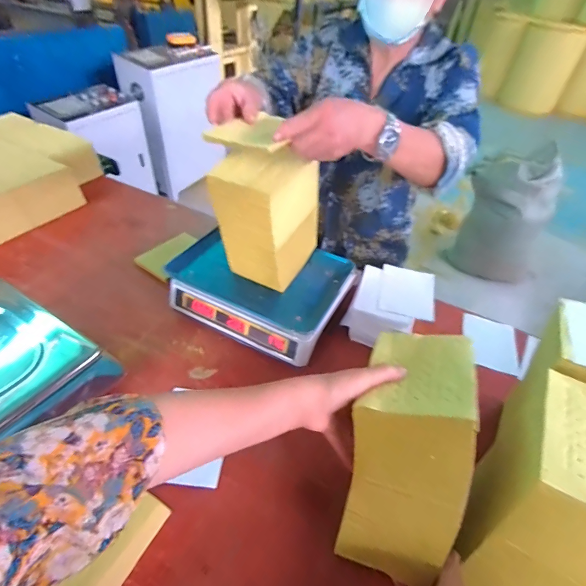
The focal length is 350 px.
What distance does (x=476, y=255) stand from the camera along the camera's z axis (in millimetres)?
2187

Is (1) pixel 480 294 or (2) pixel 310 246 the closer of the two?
(2) pixel 310 246

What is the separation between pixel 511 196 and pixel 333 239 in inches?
57.26

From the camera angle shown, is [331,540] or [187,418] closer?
[187,418]

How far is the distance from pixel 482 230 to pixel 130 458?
2.255 metres

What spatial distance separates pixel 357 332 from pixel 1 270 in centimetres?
77.4

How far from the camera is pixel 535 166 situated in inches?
70.68

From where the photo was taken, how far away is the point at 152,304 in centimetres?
88.4

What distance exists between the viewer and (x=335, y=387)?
384 mm

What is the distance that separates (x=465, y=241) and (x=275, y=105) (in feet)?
5.861

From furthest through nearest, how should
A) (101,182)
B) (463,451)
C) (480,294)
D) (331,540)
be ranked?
1. (480,294)
2. (101,182)
3. (331,540)
4. (463,451)

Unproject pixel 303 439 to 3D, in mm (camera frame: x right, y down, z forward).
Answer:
(15, 218, 516)

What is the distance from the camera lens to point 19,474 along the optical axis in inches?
8.86

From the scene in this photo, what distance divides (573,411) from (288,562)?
1.252ft

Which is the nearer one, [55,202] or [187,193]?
[55,202]

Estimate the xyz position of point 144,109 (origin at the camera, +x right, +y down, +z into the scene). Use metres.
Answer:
(-0.930, -1.148, 2.247)

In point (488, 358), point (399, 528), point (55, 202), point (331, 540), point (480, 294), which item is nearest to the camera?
point (399, 528)

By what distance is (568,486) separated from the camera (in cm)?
31.1

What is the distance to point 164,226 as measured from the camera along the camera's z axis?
102.7cm

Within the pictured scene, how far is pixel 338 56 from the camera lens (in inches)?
32.50

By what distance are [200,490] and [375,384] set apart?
298 millimetres

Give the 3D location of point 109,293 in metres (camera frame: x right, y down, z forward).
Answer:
(-0.445, 0.003, 0.857)

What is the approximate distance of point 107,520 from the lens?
25.5 centimetres
